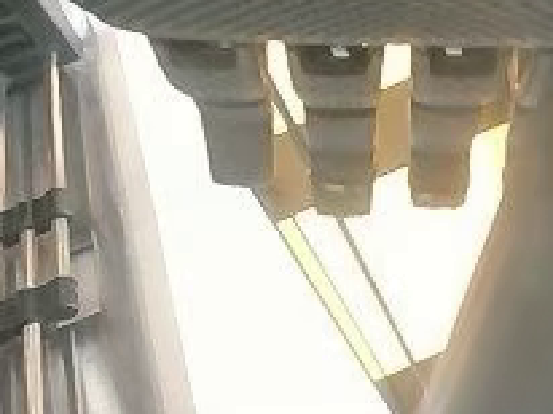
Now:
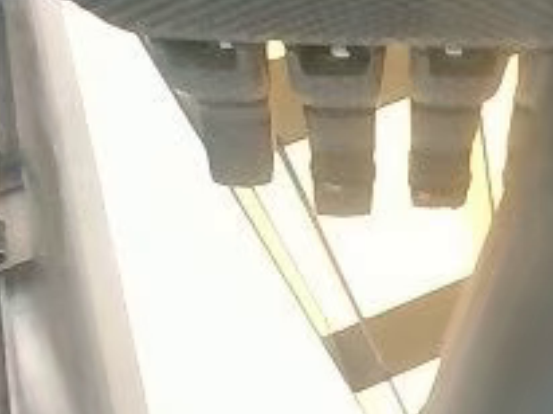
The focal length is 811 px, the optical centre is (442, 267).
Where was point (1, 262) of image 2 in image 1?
[72, 315]
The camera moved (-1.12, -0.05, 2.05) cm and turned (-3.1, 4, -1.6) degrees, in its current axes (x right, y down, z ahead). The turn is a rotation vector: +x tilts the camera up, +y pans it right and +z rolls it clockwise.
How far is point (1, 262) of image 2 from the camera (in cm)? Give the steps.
In image 1: (72, 315)
Lens distortion: small
Corrected for the turn = (72, 315) rotated by (3.1, -4, 1.6) degrees = (1, 260)
Disparity in y = 260 - 262 = -2 px, too small to triangulate
Estimated depth ≈ 32.5 cm
